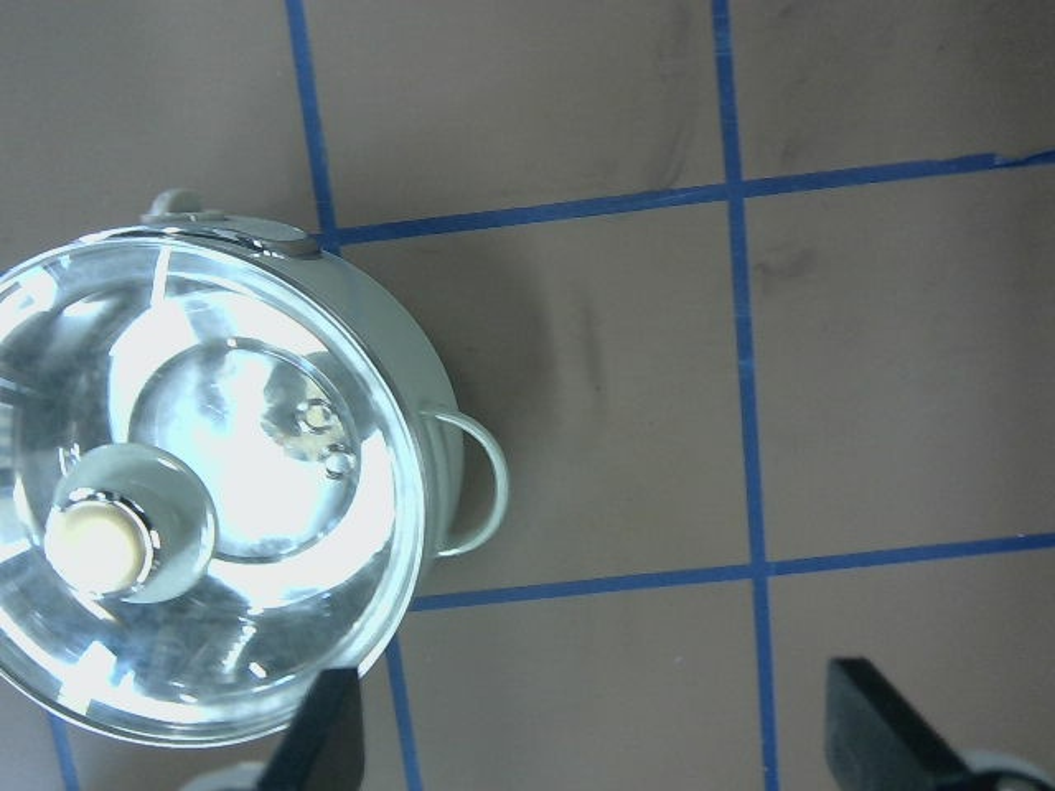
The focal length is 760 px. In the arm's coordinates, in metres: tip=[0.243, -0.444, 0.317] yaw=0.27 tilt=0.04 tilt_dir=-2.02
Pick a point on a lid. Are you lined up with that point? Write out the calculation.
Lid: at (149, 564)
Spot straight below the gripper: (566, 425)
Gap right in the image ≈ -0.163 m
Gap up in the image ≈ -0.020 m
Image right, in the arm's axes = (cos(yaw), sin(yaw)) = (cos(0.27), sin(0.27)) = (0.964, 0.267)
Image up, in the arm's axes = (-sin(yaw), cos(yaw)) = (-0.267, 0.964)
Move = gap right × image right + gap up × image up = -0.163 × (0.964, 0.267) + (-0.020) × (-0.267, 0.964) = (-0.152, -0.063) m
Target = tip + move = (0.243, -0.444) + (-0.152, -0.063) = (0.091, -0.507) m
Length of the move = √((-0.152)² + (-0.063)²) = 0.165 m
Lined up (within 0.02 m)? 0.165 ≥ 0.02, so no
